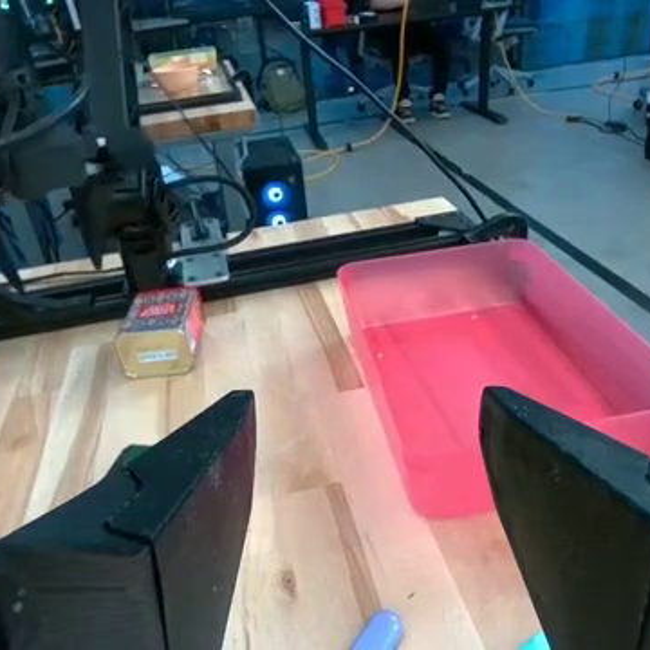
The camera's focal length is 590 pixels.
> For alignment with the pink plastic bin at 517,369, is a left correction of the hand required? Format: JSON
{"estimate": false}
> what depth is the pink plastic bin at 517,369 at
Measure in cm. Format: JSON
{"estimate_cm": 52.2}
